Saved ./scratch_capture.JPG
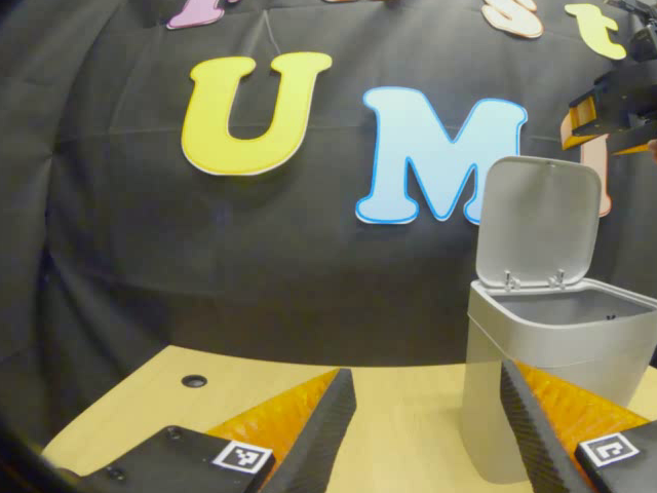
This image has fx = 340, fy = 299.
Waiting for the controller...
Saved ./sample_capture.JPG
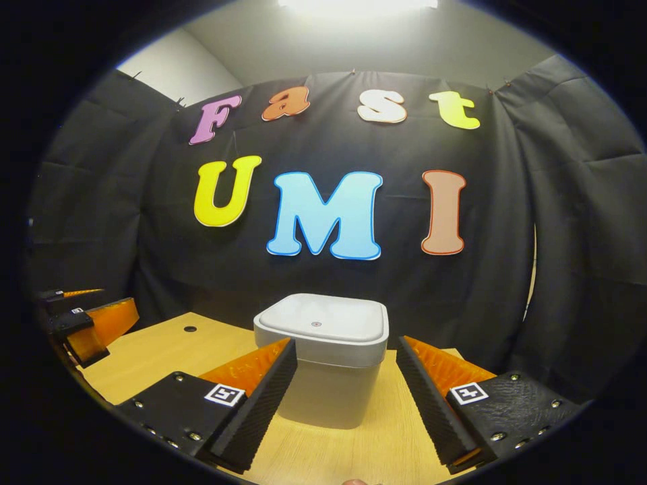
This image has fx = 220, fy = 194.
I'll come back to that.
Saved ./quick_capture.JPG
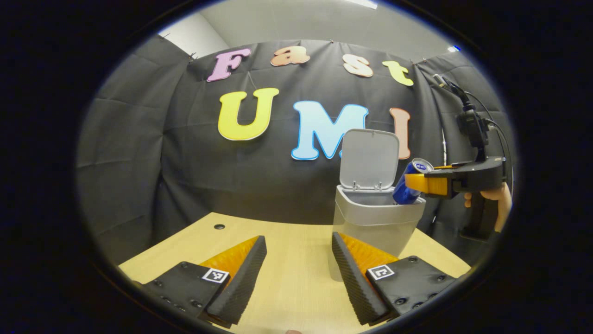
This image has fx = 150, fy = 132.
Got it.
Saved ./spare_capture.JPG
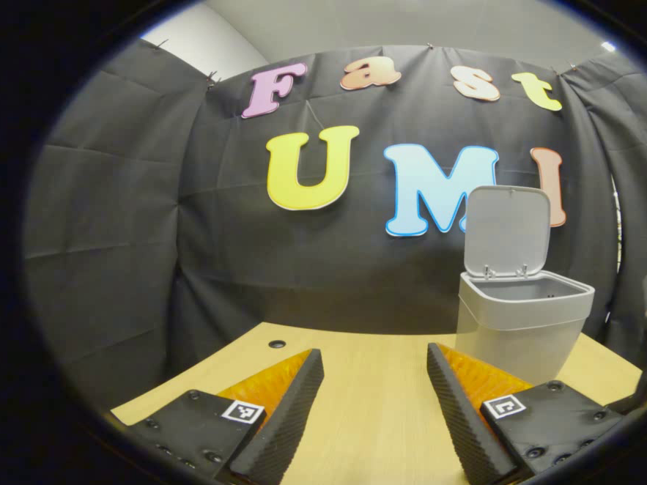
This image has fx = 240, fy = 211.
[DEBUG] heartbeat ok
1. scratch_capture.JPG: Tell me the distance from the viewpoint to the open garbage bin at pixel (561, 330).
The camera sees the open garbage bin at pixel (561, 330) at a depth of 25.0 cm.
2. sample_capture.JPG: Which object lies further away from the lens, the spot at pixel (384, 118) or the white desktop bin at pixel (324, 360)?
Of the spot at pixel (384, 118) and the white desktop bin at pixel (324, 360), the more remote from the camera is the spot at pixel (384, 118).
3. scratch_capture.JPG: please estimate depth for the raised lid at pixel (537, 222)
In camera coordinates, the raised lid at pixel (537, 222) has a depth of 44.5 cm.
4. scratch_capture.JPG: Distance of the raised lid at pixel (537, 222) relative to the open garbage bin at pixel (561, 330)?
The distance of the open garbage bin at pixel (561, 330) from the raised lid at pixel (537, 222) is about 26.6 cm.
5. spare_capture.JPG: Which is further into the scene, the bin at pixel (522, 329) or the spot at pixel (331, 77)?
Seen from the camera, of the bin at pixel (522, 329) and the spot at pixel (331, 77) the further one is the spot at pixel (331, 77).
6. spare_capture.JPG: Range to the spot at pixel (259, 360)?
The spot at pixel (259, 360) has a depth from the camera of 63.4 cm.
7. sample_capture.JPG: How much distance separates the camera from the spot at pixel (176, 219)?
The range from the camera to the spot at pixel (176, 219) is 76.5 cm.
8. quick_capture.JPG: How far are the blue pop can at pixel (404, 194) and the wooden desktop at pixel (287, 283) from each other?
The distance separating the blue pop can at pixel (404, 194) and the wooden desktop at pixel (287, 283) is roughly 45.2 cm.
